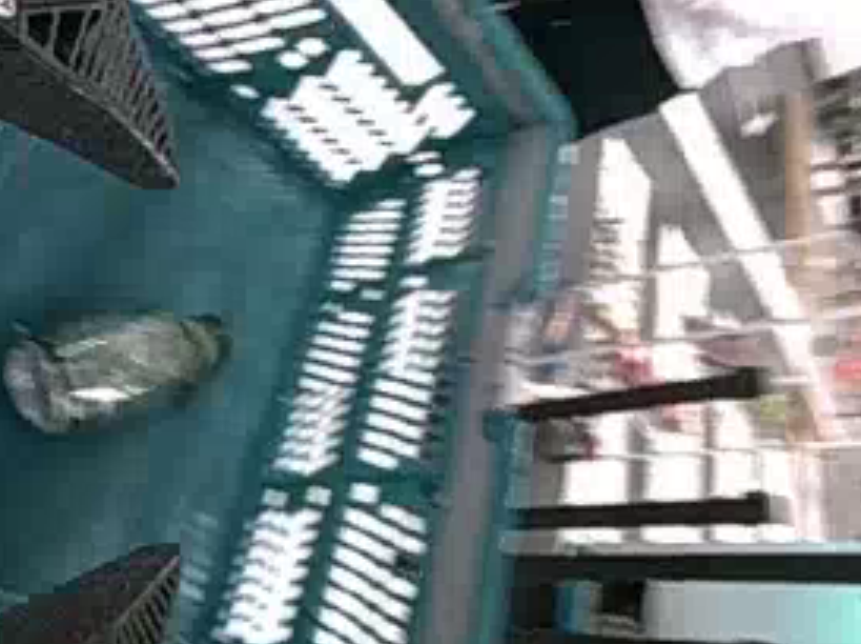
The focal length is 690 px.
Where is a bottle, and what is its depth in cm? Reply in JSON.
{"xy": [115, 370], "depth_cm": 40.7}
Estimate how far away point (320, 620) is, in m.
0.432
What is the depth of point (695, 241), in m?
4.394
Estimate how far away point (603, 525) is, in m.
1.716
